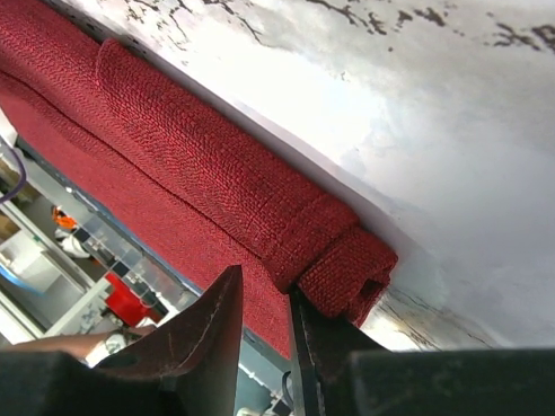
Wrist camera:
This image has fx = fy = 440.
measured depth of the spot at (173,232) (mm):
188
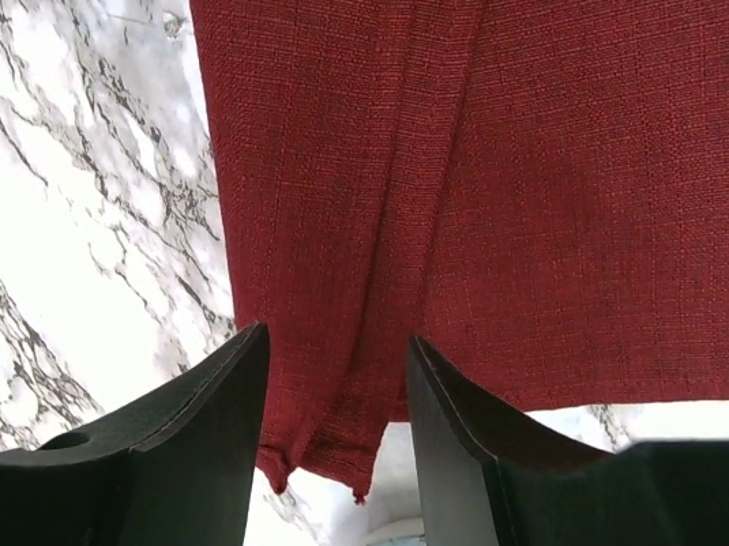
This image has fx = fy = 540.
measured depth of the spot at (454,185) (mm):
161
